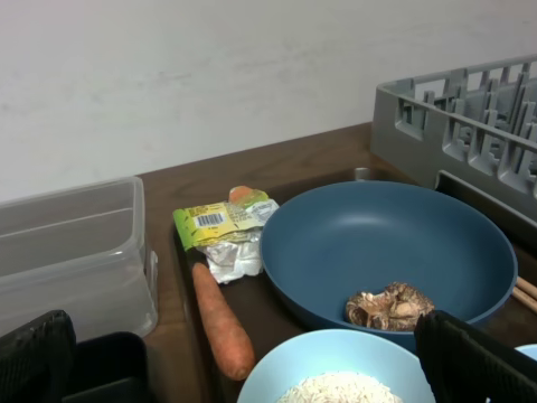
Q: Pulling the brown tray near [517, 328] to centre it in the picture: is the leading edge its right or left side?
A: Left.
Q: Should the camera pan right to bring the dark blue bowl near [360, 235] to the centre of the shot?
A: Yes.
